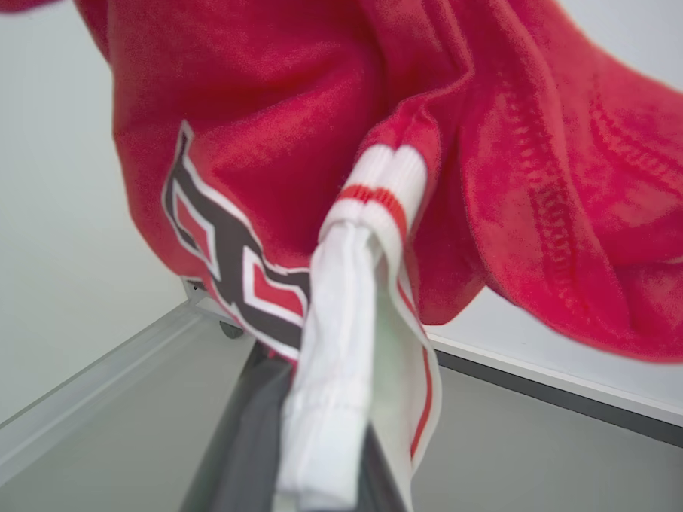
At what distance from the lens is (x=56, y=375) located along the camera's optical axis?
58.8cm

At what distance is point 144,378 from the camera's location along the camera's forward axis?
72.1 centimetres

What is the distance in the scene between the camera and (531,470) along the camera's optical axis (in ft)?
1.780

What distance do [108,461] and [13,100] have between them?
59.0cm

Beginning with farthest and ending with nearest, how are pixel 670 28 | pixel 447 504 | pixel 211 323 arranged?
pixel 211 323
pixel 447 504
pixel 670 28

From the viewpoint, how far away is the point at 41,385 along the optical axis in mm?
568

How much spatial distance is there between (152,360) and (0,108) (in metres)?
0.538

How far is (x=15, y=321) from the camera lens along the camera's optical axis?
1.734ft

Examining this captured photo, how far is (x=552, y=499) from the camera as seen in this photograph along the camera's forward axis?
19.79 inches

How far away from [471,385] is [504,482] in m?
0.190

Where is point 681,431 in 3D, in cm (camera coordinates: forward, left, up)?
(55.8, -51.7, -26.4)

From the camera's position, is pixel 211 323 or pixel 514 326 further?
pixel 211 323

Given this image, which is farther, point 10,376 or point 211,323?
point 211,323

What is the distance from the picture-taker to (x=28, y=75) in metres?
0.522

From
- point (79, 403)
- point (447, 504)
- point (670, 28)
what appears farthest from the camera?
point (79, 403)

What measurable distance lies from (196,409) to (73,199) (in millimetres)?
430

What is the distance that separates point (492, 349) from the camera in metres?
0.695

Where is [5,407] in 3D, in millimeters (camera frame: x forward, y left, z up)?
(520, 558, -250)

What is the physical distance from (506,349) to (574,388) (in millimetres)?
118

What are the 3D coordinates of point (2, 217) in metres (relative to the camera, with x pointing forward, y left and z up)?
(0.505, 0.518, 0.063)

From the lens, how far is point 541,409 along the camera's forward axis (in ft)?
2.079

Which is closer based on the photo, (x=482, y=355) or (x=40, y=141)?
(x=40, y=141)

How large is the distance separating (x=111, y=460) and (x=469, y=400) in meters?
0.635
